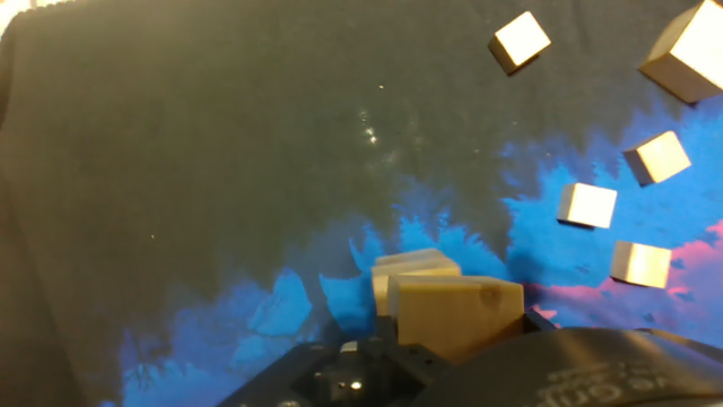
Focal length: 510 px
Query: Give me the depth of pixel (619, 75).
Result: about 421 mm
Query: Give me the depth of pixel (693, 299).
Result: about 420 mm
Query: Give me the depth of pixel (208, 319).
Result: about 426 mm
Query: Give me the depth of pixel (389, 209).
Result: about 424 mm
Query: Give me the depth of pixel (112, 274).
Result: about 427 mm
